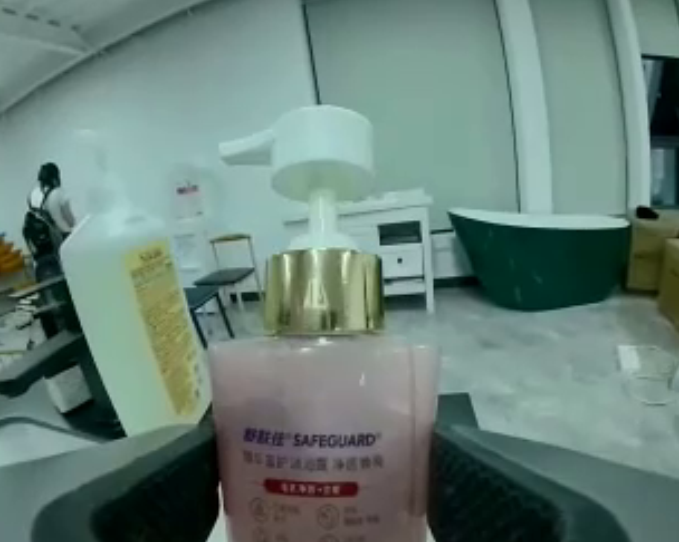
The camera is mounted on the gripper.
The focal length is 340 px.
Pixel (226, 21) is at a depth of 2.5 m.
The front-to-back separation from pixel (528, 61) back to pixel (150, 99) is 0.6 m.
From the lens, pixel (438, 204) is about 2.7 m away.
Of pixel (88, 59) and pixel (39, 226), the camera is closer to pixel (39, 226).
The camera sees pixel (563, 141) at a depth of 2.4 m.
